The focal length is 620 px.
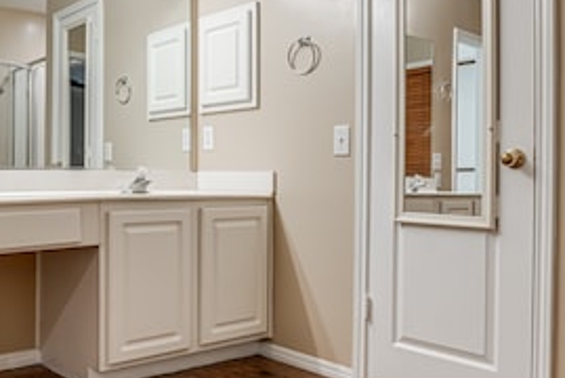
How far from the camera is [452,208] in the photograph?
2.41 m

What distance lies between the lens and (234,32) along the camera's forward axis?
3.08m

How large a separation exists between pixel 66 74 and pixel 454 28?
1633 millimetres

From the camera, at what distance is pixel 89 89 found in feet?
9.25

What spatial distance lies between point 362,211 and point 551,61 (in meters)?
0.88

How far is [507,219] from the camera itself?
2.27 meters

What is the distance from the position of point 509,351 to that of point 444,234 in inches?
17.2

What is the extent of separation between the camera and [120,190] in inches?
115

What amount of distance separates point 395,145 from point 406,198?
21cm

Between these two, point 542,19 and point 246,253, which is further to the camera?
point 246,253

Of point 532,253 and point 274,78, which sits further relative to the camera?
point 274,78

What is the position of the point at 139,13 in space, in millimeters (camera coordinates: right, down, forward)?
(-721, -882, 3025)

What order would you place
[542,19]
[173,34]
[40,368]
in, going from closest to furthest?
[542,19] < [40,368] < [173,34]

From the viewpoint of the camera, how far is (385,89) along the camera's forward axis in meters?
2.57

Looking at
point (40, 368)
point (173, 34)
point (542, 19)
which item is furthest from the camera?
point (173, 34)

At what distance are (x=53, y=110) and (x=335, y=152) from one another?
1262 mm

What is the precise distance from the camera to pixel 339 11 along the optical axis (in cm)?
270

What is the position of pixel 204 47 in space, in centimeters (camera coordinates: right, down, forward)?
(-42, -74, 322)

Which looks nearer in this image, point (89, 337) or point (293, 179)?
point (89, 337)

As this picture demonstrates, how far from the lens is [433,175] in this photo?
2460 mm

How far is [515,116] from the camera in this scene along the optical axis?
7.34 feet

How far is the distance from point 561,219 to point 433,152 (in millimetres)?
488

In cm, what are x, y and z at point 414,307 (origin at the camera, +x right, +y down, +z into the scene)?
(48, 44, 252)
